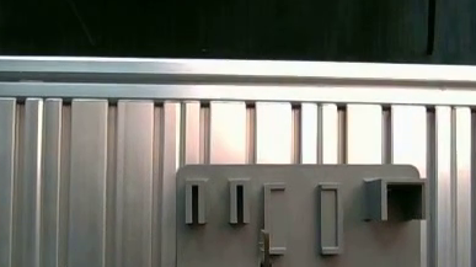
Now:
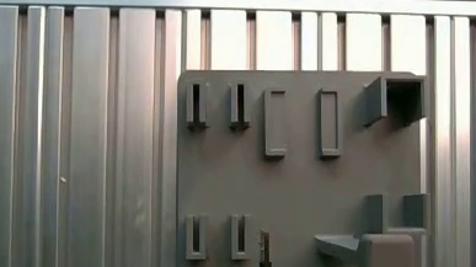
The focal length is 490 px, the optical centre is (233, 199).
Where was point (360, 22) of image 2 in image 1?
[361, 113]
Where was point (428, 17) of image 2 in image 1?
[429, 107]
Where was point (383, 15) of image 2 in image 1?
[383, 105]
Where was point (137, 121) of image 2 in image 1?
[135, 213]
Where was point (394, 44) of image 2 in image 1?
[395, 135]
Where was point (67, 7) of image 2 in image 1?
[64, 99]
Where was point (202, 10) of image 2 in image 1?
[201, 101]
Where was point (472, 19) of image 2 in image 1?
[474, 108]
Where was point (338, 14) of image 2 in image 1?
[339, 104]
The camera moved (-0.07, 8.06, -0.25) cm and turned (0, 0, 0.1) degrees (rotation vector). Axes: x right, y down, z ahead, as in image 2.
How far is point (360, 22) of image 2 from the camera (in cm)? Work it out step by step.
In image 1: (361, 113)
Lens distortion: small
With the camera's turn undone = (361, 113) rotated by (0, 0, -0.1) degrees = (361, 113)
Shift in y = 113 - 22 = 91 px
Pixels from centre = 113 - 199 = -86 px
Depth = (focal length * move down - pixels from centre * move ahead) / shift = (490 * 8.06 - (-86) * (-0.25)) / 91 = (3949.4 - 21.5) / 91 = 3927.9 / 91 = 43.2 cm
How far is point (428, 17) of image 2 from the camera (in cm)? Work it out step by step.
In image 1: (429, 107)
Lens distortion: small
With the camera's turn undone = (429, 107) rotated by (0, 0, -0.1) degrees = (429, 107)
Shift in y = 107 - 17 = 90 px
Pixels from centre = 107 - 199 = -92 px
Depth = (focal length * move down - pixels from centre * move ahead) / shift = (490 * 8.06 - (-92) * (-0.25)) / 90 = (3949.4 - 23) / 90 = 3926.4 / 90 = 43.6 cm
